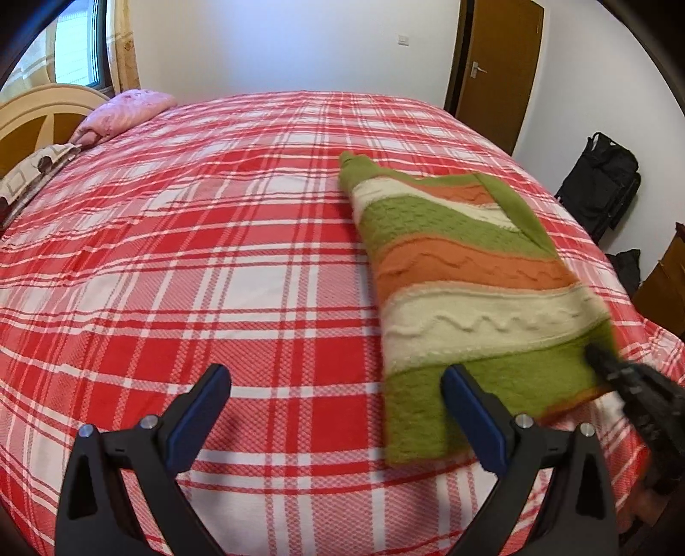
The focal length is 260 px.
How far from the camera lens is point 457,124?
661mm

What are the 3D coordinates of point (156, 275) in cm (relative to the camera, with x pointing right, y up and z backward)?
(-16.1, 1.5, -19.5)

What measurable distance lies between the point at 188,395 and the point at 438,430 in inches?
4.37

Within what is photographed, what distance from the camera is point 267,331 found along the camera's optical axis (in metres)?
0.172

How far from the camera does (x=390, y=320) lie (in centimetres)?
14.0

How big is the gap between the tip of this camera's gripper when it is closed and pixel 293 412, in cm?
4.3

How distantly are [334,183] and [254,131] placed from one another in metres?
0.293

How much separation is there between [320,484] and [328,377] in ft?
0.215

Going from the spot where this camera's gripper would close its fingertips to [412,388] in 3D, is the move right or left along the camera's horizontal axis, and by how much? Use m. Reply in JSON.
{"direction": "right", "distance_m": 0.037}

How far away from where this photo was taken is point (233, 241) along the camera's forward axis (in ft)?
0.746

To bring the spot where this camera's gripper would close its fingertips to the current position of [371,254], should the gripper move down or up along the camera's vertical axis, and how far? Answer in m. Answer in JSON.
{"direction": "up", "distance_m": 0.060}

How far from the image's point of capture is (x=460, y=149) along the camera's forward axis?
468 mm

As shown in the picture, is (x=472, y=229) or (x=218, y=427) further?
(x=472, y=229)

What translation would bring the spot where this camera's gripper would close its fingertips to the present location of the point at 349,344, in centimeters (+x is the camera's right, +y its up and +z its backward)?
(1.0, 0.0, -4.0)

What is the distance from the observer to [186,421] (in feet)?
0.232

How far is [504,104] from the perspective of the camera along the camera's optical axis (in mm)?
1548

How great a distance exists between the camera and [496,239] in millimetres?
185

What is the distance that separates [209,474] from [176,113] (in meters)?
1.277

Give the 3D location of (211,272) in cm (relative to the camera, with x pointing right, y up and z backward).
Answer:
(-10.3, 1.6, -20.1)

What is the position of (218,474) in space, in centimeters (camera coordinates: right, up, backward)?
(-6.4, -10.0, -10.6)

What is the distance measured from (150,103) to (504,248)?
5.211 feet

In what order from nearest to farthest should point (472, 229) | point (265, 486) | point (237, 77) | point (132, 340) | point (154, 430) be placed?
point (154, 430)
point (265, 486)
point (132, 340)
point (472, 229)
point (237, 77)

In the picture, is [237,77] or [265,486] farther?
[237,77]

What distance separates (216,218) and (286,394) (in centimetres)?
20.0

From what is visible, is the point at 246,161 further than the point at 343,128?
No

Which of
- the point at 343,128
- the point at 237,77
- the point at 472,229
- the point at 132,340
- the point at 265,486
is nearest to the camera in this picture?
the point at 265,486

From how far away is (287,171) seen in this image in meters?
0.325
